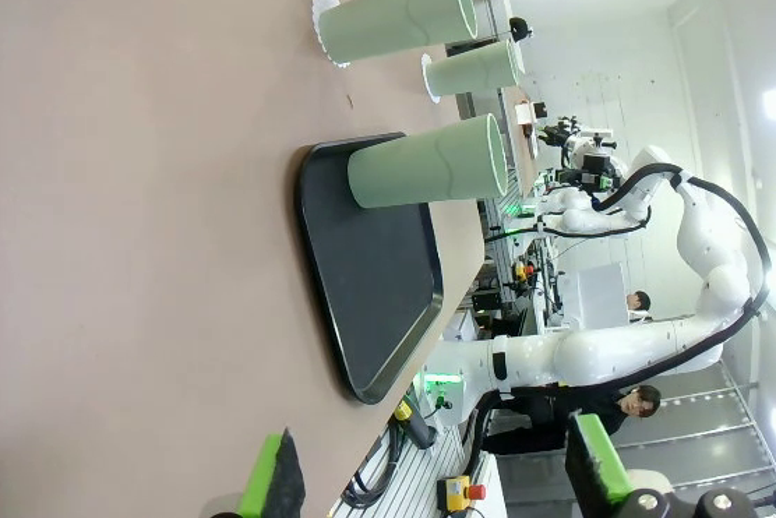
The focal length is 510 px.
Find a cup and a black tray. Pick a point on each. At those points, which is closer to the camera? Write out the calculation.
Cup: pixel (448, 162), depth: about 48.6 cm
Black tray: pixel (374, 256), depth: about 57.0 cm
Compare the depths: 48.6 < 57.0
Closer to the camera: cup
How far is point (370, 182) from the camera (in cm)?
52.0
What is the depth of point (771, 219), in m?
3.248
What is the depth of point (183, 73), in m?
0.303
